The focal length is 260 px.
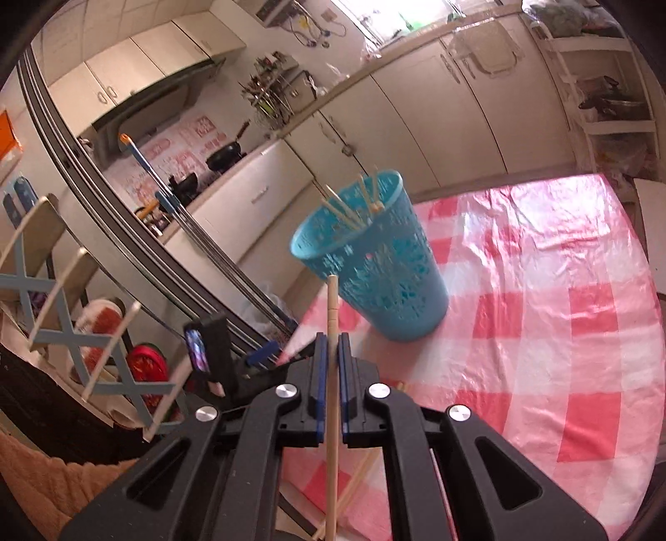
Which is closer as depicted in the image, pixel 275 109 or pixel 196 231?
pixel 196 231

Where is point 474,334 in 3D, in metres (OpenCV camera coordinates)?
(0.146, 0.058, 0.232)

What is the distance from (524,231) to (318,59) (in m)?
1.80

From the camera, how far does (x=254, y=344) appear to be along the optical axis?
0.61 m

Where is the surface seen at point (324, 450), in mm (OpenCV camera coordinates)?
(-10, 188, 234)

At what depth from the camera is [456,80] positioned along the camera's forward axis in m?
0.70

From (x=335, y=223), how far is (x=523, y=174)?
1092 millimetres

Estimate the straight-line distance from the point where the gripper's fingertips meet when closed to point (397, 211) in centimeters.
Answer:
12.3

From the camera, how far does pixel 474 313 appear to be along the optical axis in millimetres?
249

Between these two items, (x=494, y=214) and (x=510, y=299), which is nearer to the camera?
(x=510, y=299)

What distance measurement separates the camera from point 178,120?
140.9cm

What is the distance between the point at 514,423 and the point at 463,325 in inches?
4.91

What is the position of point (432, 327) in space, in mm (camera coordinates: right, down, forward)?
(112, 55, 270)

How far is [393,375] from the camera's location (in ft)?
0.86

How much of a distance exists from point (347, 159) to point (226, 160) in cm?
77.6

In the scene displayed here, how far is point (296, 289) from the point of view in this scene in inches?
58.57

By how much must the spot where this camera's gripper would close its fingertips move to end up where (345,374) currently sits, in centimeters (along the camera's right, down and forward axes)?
(0.3, 0.0, -3.7)

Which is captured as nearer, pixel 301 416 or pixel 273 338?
pixel 301 416

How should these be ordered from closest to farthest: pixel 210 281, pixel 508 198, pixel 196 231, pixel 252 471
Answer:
pixel 252 471, pixel 508 198, pixel 196 231, pixel 210 281

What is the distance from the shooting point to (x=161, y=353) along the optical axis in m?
0.48

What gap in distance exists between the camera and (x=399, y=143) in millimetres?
1093

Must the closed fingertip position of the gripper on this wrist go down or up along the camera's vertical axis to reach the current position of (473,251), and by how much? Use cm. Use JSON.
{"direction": "up", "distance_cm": 7.4}

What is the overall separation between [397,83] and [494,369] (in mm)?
1134

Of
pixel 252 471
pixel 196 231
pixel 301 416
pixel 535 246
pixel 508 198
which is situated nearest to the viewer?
pixel 252 471

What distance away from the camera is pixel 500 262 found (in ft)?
0.87

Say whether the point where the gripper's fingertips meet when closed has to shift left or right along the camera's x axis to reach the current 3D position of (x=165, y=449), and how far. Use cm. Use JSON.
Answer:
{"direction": "left", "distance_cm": 4.8}

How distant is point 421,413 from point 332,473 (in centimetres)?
6.5
